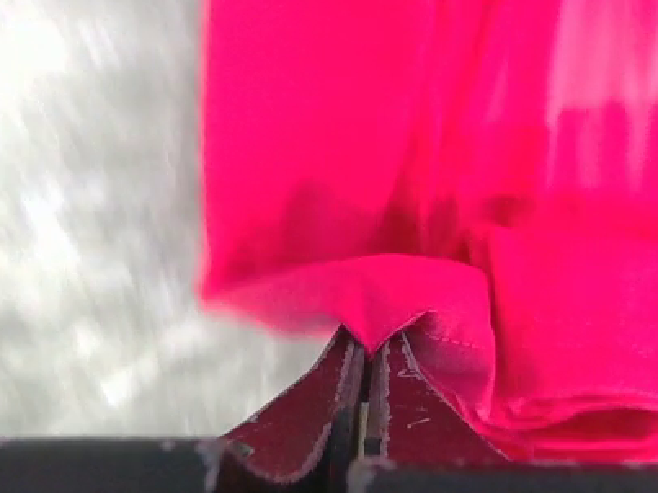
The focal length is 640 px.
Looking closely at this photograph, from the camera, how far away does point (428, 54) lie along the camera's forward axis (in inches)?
8.00

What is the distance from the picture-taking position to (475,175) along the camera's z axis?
22.7 cm

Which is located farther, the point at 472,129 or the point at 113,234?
the point at 472,129

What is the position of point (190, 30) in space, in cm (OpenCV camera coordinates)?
(-3.8, -5.9, 18.1)

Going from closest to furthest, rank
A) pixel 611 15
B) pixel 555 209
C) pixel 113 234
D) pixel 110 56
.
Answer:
pixel 110 56 < pixel 113 234 < pixel 611 15 < pixel 555 209

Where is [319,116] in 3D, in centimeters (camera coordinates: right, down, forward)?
(-0.3, -4.0, 20.1)

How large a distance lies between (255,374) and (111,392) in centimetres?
4.9

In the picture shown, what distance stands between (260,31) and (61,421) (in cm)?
14.4

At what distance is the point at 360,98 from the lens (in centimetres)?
20.2

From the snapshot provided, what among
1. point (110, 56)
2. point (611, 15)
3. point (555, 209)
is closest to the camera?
point (110, 56)

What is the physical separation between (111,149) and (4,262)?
45 mm

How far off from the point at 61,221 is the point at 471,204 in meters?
0.134

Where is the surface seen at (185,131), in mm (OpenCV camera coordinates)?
(-41, -34, 193)

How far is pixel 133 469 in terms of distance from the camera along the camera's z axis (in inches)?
1.35

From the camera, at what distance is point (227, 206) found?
8.06 inches

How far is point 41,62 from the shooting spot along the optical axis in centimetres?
17.3

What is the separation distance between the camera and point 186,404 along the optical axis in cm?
23.7

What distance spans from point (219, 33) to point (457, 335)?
0.107 m

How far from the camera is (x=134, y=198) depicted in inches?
7.75

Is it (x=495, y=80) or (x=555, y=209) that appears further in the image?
(x=555, y=209)

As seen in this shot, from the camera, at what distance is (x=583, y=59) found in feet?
0.733

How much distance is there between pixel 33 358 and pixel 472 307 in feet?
0.460

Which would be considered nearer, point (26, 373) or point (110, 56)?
point (110, 56)
